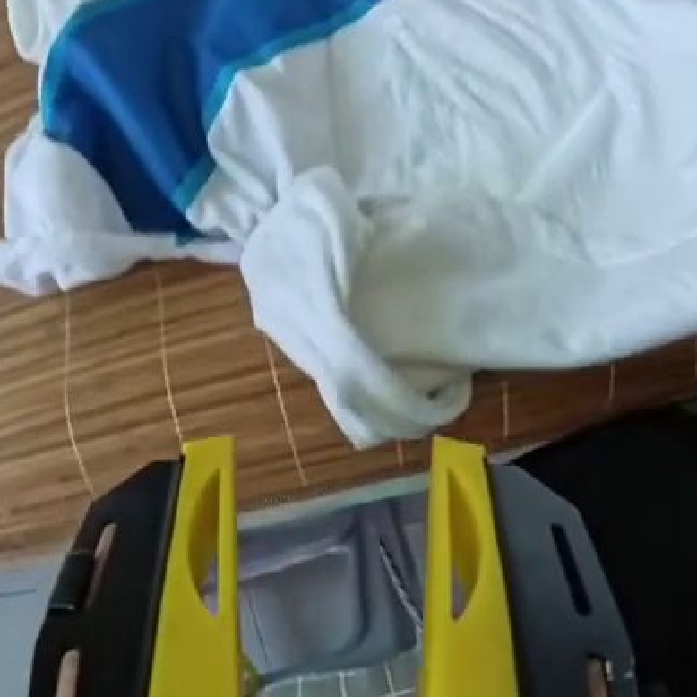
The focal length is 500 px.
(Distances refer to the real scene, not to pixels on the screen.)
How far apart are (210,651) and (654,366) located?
12.84 inches

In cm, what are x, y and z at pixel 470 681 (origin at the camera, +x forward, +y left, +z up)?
(6.2, -1.9, -4.8)

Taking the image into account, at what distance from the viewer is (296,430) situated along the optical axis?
274 millimetres

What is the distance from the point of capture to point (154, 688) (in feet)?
0.188

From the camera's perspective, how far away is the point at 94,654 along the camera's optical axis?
6.1 centimetres

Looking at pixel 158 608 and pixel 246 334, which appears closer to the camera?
pixel 158 608

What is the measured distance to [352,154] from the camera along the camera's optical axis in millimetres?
309

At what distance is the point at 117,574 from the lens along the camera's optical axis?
0.075 m

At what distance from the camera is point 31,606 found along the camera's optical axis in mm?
950

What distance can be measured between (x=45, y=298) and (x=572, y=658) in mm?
338

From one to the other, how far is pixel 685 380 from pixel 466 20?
282mm

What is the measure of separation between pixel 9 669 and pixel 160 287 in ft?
4.241

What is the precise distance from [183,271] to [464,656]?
0.274m

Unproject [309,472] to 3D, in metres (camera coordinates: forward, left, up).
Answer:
(0.274, 0.022, -0.068)

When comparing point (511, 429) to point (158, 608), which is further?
point (511, 429)

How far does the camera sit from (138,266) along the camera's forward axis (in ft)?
0.974

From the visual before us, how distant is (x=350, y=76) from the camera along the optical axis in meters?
0.316

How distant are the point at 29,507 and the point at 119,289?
0.149 m

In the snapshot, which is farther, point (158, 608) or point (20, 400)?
point (20, 400)

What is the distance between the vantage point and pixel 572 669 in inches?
2.47

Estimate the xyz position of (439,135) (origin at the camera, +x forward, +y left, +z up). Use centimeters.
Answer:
(30.7, -5.7, 13.6)
